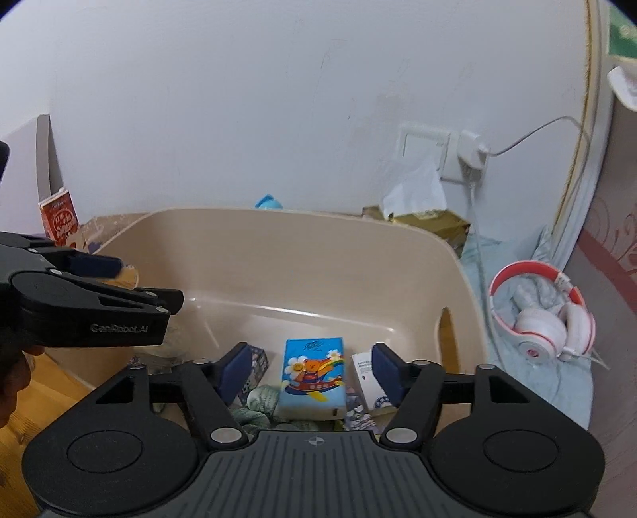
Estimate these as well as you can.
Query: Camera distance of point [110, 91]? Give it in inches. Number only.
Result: 16.0
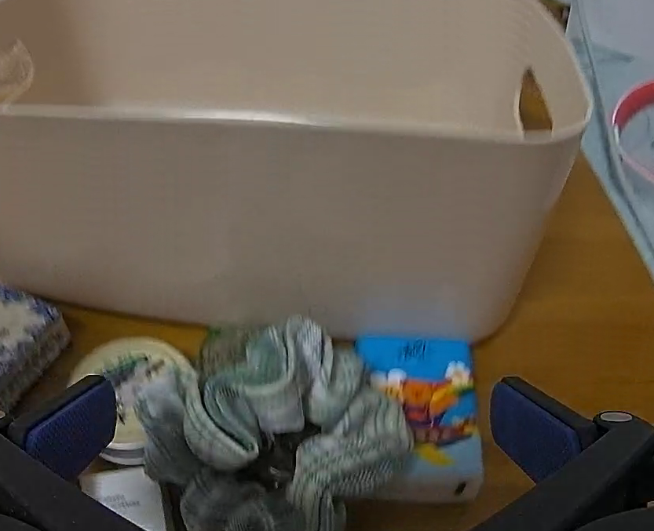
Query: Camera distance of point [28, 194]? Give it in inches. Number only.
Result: 8.2
